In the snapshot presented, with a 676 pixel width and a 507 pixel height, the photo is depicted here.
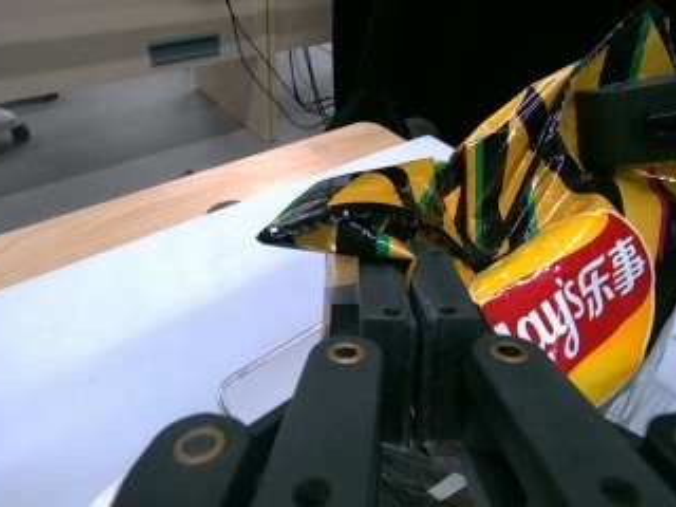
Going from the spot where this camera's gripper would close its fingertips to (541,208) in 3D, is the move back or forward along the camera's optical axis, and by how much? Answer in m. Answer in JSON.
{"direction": "forward", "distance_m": 0.030}

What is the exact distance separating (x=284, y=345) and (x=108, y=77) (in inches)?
49.23

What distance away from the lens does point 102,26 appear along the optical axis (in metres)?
1.186

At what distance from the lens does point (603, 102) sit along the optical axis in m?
0.125

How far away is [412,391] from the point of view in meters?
0.084

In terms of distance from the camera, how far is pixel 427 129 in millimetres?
1405

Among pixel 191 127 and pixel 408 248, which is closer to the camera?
pixel 408 248

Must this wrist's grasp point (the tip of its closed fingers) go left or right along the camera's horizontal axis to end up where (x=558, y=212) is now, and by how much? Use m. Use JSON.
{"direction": "right", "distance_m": 0.056}

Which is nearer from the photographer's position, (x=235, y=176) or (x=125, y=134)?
(x=235, y=176)

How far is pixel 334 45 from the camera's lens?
1.331 m

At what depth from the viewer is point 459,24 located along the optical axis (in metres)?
1.190

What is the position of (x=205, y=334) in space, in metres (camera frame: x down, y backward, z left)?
(0.054, -0.307, 0.088)

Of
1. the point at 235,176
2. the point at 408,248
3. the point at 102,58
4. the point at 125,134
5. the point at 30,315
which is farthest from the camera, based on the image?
the point at 125,134

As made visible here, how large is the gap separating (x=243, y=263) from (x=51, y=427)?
0.162 meters

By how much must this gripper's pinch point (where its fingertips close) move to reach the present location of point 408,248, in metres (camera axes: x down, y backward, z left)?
(-0.009, -0.003, -0.005)

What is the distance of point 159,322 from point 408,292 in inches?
10.13

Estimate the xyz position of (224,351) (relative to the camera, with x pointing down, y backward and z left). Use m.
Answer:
(0.063, -0.297, 0.073)

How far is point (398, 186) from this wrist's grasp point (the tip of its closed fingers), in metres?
0.033

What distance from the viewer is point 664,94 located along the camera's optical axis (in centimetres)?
11.8

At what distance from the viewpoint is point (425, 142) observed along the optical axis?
52.9cm

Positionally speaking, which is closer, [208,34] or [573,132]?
[573,132]

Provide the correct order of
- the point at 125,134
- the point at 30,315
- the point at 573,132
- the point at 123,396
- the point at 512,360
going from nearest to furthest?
the point at 512,360 → the point at 573,132 → the point at 123,396 → the point at 30,315 → the point at 125,134

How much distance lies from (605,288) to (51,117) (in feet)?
6.679

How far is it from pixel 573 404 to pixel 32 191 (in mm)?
1660

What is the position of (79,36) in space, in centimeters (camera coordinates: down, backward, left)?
(-54.8, -116.9, 65.4)

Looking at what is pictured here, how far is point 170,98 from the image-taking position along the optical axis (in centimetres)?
192.1
